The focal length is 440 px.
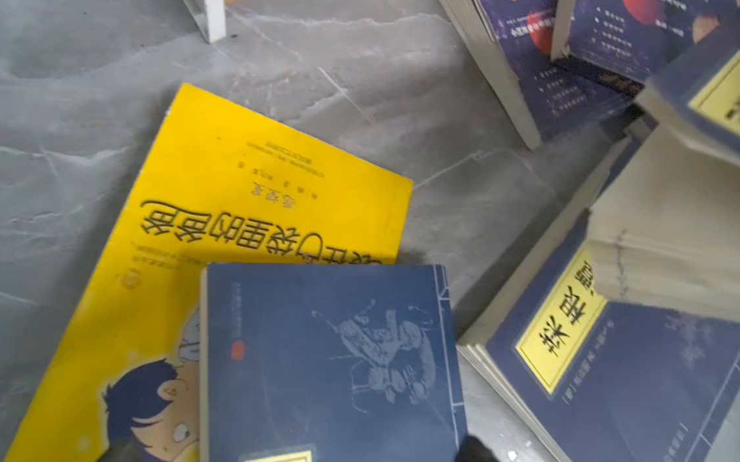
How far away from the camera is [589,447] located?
24.8 centimetres

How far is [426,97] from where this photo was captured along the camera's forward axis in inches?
11.88

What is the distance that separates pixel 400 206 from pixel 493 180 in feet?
0.246

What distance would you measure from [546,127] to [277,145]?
176mm

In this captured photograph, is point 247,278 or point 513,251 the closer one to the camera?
point 247,278

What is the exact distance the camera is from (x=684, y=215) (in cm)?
15.3

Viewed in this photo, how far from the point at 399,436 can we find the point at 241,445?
0.248 ft

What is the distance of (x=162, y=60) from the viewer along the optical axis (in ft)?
0.838

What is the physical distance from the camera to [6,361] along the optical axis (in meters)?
0.191

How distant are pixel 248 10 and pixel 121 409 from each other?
0.238m

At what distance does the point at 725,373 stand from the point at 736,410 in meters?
0.023

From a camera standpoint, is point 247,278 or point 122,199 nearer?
point 247,278

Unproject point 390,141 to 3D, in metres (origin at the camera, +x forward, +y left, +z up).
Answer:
(0.284, -0.011, 0.054)

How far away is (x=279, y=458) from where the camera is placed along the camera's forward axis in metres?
0.185

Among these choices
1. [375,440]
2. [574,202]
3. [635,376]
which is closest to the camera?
[375,440]

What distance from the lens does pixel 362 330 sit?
218 millimetres

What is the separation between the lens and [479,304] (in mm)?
270

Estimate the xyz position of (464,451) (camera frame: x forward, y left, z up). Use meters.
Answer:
(0.095, -0.018, -0.042)

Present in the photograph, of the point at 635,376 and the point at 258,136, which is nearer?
the point at 258,136

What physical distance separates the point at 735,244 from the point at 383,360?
0.136 metres

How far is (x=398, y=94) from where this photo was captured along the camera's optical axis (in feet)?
0.971

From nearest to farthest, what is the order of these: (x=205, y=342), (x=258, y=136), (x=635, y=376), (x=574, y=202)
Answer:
(x=205, y=342), (x=258, y=136), (x=635, y=376), (x=574, y=202)

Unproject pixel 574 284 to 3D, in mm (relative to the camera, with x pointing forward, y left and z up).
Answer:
(270, -111, -27)
